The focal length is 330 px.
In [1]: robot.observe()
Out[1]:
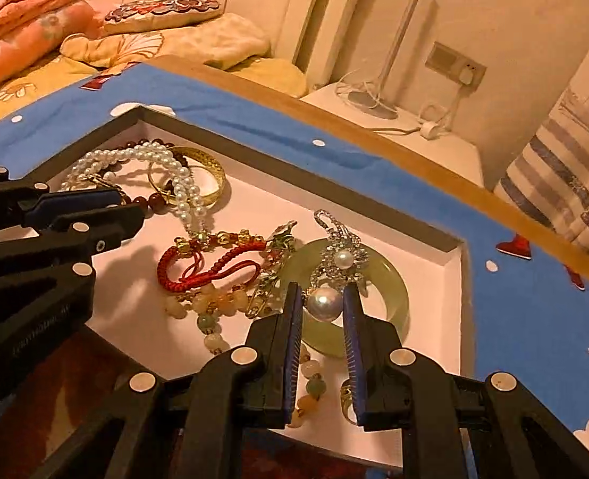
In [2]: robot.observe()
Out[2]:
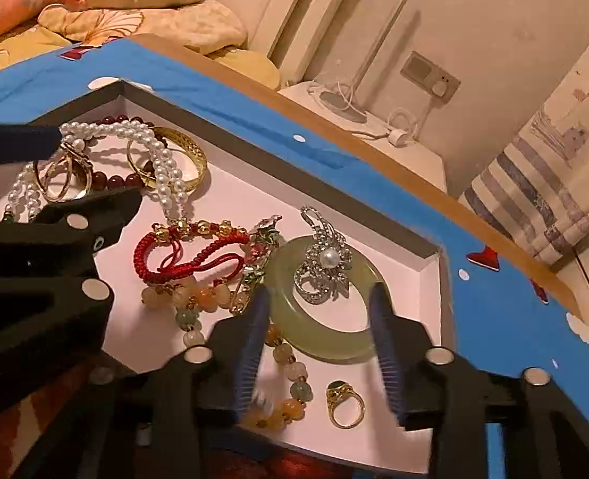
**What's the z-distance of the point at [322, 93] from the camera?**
roughly 0.870 m

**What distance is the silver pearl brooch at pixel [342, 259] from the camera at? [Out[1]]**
roughly 0.190 m

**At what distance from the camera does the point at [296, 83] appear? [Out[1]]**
roughly 0.859 m

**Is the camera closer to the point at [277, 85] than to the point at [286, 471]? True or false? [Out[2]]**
false

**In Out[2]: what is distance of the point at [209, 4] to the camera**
roughly 0.794 m

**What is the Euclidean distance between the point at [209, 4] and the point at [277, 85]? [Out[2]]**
roughly 0.369 m

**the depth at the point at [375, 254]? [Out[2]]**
roughly 0.243 m

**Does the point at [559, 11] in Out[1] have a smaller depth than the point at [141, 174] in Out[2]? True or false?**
false

